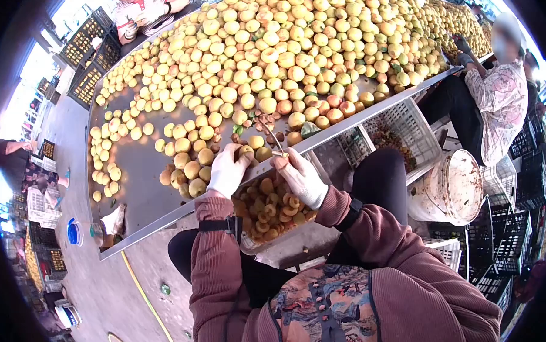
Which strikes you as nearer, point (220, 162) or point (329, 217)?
point (329, 217)

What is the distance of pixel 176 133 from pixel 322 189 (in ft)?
1.457

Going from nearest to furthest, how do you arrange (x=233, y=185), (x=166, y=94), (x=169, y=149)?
(x=233, y=185)
(x=169, y=149)
(x=166, y=94)

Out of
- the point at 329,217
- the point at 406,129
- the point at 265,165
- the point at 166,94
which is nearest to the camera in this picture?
the point at 329,217

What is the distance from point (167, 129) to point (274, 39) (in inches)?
17.08

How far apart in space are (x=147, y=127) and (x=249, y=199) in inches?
18.15

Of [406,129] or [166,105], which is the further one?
[406,129]

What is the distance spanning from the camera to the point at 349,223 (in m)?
0.331

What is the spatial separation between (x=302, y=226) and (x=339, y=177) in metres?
0.300

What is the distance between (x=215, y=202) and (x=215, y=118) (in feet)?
0.936

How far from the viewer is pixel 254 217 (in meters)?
0.626

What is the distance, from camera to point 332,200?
1.072 ft

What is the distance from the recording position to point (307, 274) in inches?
12.22

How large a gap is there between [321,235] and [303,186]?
592 mm

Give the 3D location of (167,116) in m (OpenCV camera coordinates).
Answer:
(-0.379, -0.193, 0.573)

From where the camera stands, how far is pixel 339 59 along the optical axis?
0.503 m

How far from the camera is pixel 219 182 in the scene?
0.360 meters

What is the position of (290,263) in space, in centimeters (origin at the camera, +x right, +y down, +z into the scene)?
(7.8, 42.2, 77.6)

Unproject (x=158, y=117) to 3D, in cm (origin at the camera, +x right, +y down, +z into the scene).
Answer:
(-43.1, -19.8, 58.5)

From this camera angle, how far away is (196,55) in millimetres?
511

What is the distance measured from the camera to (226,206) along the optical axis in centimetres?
35.4

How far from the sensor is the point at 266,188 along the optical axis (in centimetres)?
65.3
